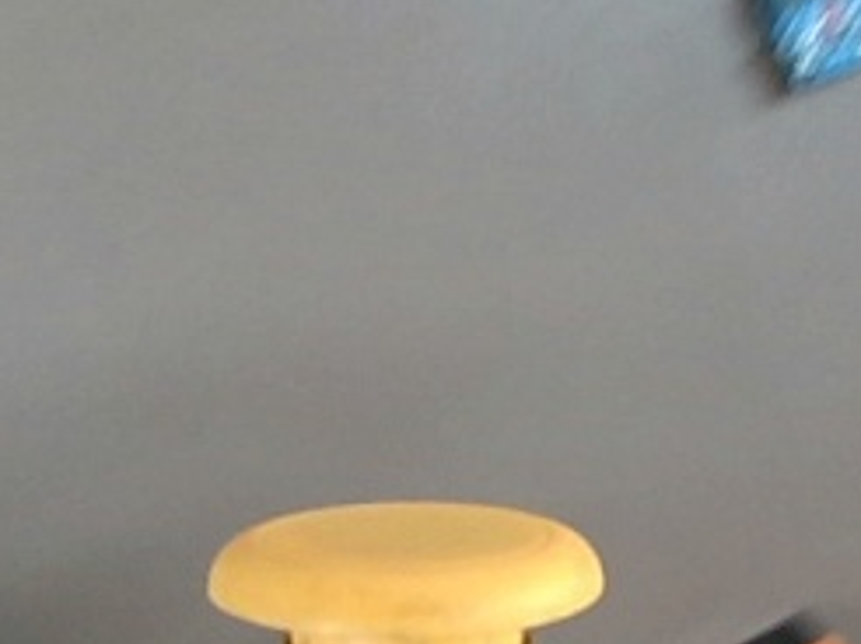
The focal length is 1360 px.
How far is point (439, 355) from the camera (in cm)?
49.6
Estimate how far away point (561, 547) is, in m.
0.147
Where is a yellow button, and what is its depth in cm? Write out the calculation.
Position in the image: (376, 589)
Opposite edges: (211, 591), (600, 591)
Size in pixels = 600 - 211 = 389 px
Actual size ≈ 4.1 cm
Depth = focal length × actual size / size in pixels = 1360 × 4.1 / 389 = 14.3 cm
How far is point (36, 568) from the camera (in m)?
0.512
